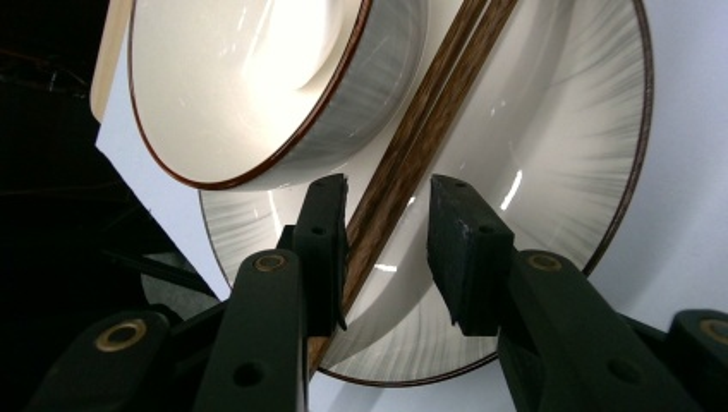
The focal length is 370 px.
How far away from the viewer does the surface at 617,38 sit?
~9.2 centimeters.
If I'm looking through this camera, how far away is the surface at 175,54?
~14.4 centimeters.
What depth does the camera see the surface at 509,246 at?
~7.0 centimeters.
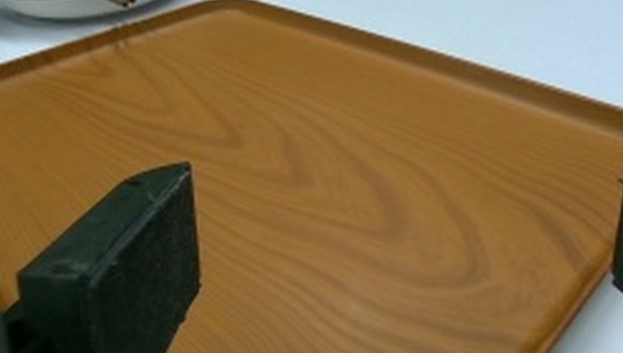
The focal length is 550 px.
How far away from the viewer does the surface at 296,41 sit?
~40.2 centimeters.
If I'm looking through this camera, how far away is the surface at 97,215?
~7.8 centimeters.
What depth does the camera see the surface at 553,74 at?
~33.2 centimeters.
